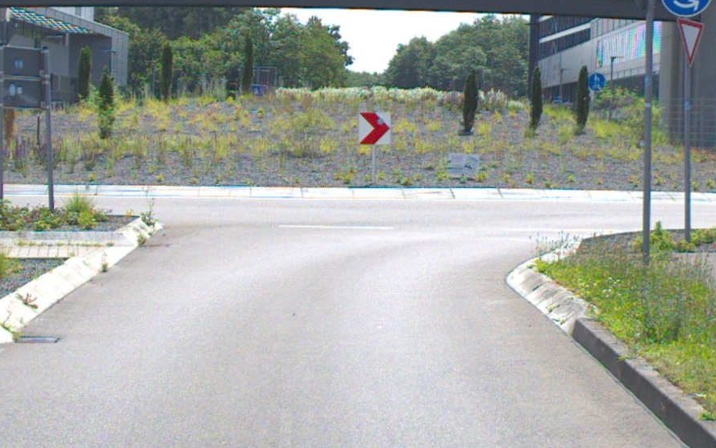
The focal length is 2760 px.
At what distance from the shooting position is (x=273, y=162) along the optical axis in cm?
4572

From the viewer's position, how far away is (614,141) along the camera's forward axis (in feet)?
168

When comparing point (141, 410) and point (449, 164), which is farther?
point (449, 164)

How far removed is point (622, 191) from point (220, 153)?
7317mm

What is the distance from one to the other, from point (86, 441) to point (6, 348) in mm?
4668

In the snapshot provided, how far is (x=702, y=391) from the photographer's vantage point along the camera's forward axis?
1395cm

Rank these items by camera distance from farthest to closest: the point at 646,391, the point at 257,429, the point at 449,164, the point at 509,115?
the point at 509,115
the point at 449,164
the point at 646,391
the point at 257,429

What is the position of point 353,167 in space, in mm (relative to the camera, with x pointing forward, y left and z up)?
(45130, 69, 922)

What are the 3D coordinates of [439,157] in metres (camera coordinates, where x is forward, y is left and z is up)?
(46.51, -1.38, 1.10)

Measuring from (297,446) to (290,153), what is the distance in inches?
1350

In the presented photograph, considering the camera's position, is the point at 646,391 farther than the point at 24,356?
No

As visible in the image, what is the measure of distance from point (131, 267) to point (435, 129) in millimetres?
26272

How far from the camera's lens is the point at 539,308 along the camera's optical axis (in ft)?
69.8

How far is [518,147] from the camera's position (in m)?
49.2

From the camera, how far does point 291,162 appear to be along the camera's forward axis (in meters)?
45.4

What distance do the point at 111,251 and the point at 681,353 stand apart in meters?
13.4

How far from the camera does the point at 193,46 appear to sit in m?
61.7

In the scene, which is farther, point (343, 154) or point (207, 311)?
point (343, 154)

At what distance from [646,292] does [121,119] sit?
119 feet

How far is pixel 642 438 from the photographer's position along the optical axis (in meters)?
13.2

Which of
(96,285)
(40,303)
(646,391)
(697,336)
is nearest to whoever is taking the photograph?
(646,391)

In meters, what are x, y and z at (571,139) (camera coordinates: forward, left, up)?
(50.37, -3.89, 1.53)

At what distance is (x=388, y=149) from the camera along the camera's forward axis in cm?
4748
